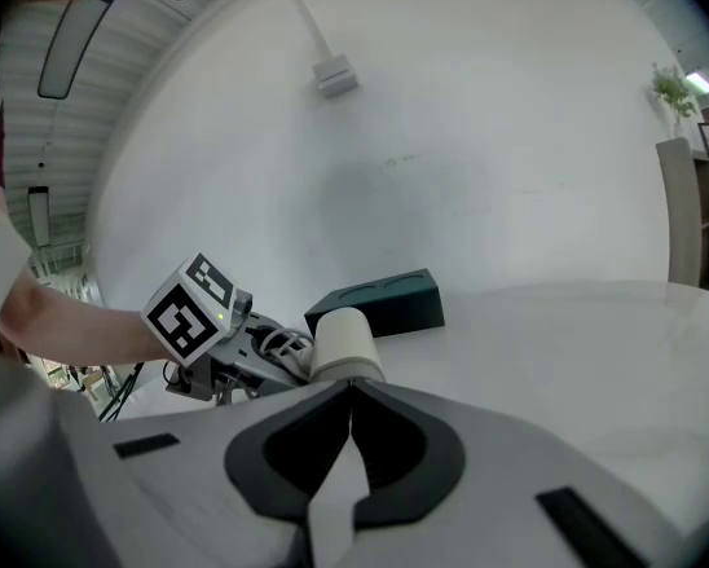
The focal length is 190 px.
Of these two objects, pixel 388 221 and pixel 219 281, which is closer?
pixel 219 281

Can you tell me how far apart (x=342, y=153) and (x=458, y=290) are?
1.343 ft

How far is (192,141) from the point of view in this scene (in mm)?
481

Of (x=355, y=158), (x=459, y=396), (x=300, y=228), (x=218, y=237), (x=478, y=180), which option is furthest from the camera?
(x=218, y=237)

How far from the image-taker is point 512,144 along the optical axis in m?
0.302

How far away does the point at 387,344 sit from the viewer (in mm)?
305

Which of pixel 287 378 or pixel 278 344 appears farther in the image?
pixel 278 344

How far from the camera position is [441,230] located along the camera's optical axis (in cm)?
39.2

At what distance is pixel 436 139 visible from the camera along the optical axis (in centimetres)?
34.3

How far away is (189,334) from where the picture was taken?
0.438 feet

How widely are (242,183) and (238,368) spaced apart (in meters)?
0.527

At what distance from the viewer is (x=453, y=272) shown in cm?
40.7

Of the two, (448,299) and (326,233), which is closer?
(448,299)

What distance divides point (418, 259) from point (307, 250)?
0.881ft

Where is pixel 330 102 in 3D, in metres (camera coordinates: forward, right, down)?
(0.367, -0.056, -0.438)

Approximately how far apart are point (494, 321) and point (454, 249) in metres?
0.187

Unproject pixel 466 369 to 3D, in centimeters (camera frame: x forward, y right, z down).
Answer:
(20.1, 13.0, 10.0)

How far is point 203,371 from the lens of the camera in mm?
151

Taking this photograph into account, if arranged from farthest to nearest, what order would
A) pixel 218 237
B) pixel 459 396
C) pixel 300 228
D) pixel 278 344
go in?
pixel 218 237
pixel 300 228
pixel 278 344
pixel 459 396

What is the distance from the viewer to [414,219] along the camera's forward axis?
400 millimetres

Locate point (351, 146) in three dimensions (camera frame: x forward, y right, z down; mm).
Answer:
(389, -6, -312)

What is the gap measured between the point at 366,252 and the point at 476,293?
263mm

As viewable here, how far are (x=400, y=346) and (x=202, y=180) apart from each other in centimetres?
76.0
